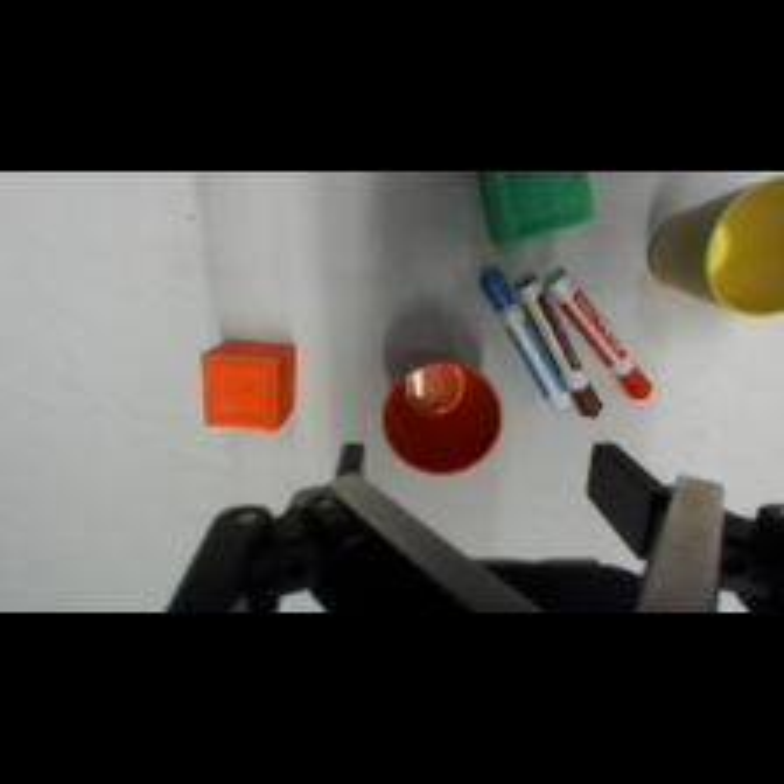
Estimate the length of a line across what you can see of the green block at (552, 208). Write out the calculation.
Actual size: about 6.5 cm
Edges: (488, 208), (593, 208)
Apparent size = 593 - 488 = 105 px
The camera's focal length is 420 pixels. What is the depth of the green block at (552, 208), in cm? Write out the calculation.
Depth = focal length * actual size / apparent size = 420 * 6.5 / 105 = 26.0 cm
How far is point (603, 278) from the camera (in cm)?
32.7
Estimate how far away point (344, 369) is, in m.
0.352
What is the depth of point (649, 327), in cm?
33.7
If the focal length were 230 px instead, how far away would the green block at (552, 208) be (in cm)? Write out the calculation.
Depth = focal length * actual size / apparent size = 230 * 6.5 / 105 = 14.2 cm
